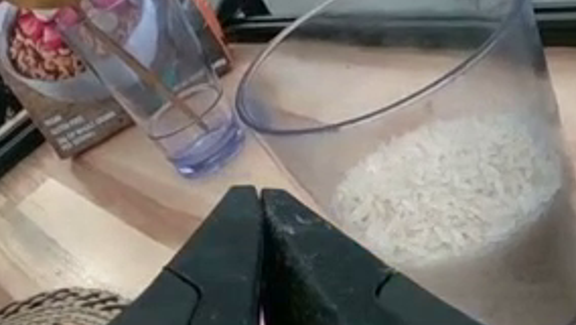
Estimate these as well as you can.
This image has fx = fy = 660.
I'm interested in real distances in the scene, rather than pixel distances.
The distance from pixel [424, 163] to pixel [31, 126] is sixty-four centimetres.
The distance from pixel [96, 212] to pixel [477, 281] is thirty-eight centimetres.
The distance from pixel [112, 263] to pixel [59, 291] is four centimetres.
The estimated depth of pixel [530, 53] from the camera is seventeen centimetres.
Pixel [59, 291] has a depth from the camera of forty-four centimetres.
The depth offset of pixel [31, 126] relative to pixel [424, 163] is fifty-five centimetres.
